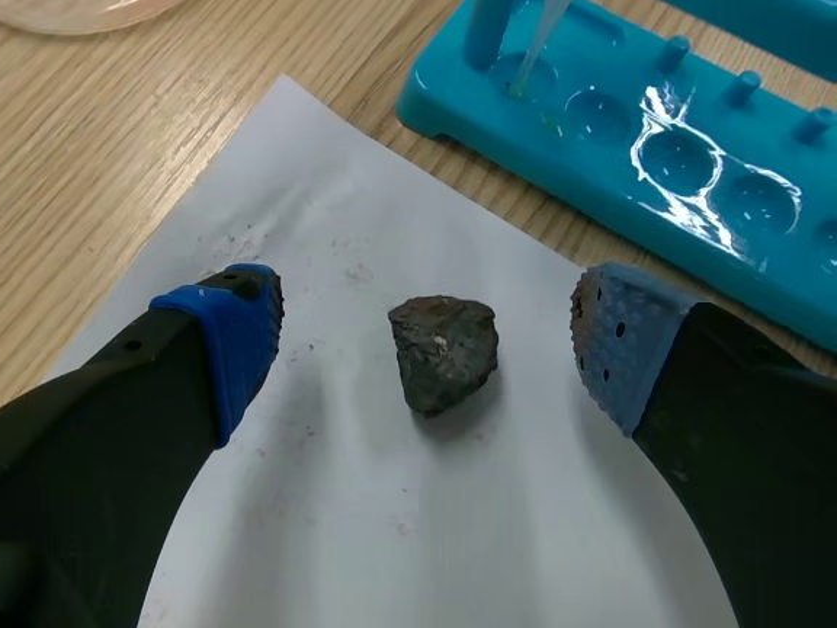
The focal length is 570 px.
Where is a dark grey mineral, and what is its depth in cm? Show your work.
Location: (443, 351)
Edges: (437, 295), (458, 402)
Apparent span = sqrt((458 - 437)^2 + (402 - 295)^2) = 109 px
True span ≈ 2.5 cm
Distance = focal length * true span / apparent span = 570 * 2.5 / 109 = 13.1 cm
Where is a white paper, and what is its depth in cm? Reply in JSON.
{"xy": [343, 513], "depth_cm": 12.3}
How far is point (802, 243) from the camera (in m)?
0.133
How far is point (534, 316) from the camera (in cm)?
13.9
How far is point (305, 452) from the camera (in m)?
0.127
